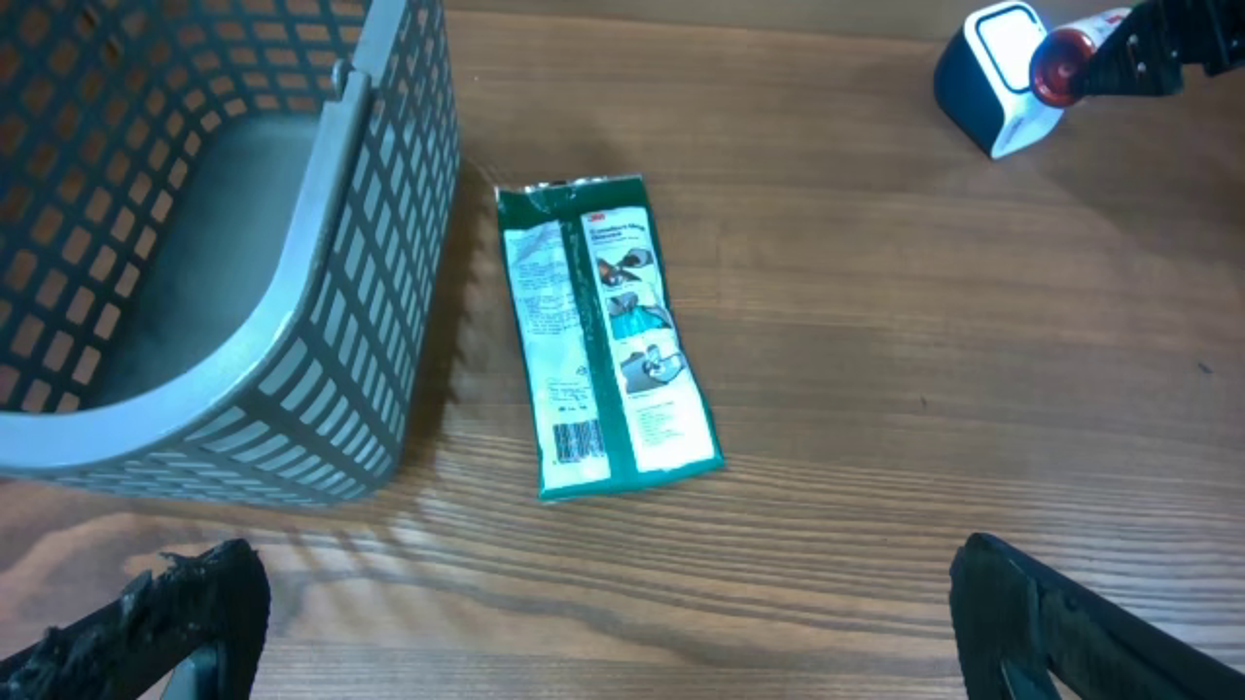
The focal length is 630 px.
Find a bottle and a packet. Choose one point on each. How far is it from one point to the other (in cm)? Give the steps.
Bottle: at (1065, 51), depth ≈ 52.9 cm
Packet: at (619, 409), depth ≈ 48.4 cm
Difference in the image plane ≈ 48.1 cm
Depth difference = 52.9 - 48.4 = 4.5 cm
Total distance = sqrt(difference in the image plane^2 + depth difference^2) = sqrt(48.1^2 + 4.5^2) = 48.3 cm
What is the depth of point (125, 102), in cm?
48.9
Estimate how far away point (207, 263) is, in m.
0.534
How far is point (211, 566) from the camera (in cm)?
7.8
